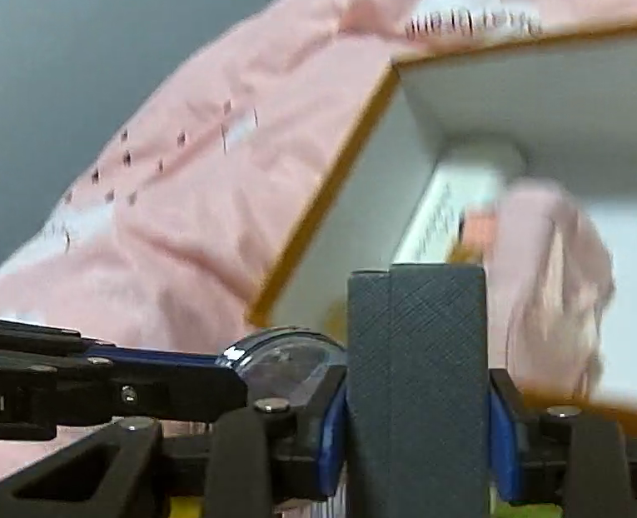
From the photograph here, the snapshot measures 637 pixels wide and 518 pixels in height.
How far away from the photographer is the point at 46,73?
1.423 metres

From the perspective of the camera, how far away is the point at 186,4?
5.423ft

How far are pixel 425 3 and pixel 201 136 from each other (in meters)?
0.291

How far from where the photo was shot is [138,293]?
404mm

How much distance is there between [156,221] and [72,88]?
122.8cm

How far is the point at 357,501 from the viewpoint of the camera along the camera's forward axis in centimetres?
12.0

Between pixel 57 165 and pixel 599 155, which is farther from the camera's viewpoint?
pixel 57 165

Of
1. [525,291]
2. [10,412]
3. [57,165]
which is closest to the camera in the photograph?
[10,412]

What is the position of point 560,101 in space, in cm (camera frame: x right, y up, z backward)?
(15.9, 10.5, -38.3)

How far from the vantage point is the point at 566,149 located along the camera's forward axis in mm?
421

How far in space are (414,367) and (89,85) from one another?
5.217 feet

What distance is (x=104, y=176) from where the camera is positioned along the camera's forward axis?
0.738 metres

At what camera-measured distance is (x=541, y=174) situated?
43.8cm

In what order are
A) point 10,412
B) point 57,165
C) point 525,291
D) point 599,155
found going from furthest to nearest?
point 57,165, point 599,155, point 525,291, point 10,412

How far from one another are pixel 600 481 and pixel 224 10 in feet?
6.130

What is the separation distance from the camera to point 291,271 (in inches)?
15.46

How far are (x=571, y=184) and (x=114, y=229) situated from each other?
1.084ft

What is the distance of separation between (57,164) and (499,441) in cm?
157.9

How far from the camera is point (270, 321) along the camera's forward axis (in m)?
0.384

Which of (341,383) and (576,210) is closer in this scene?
(341,383)

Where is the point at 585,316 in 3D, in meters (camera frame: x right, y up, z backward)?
(0.142, -0.032, -0.313)

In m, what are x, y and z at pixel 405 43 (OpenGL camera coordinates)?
(0.087, 0.227, -0.629)

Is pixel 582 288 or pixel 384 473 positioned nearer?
pixel 384 473
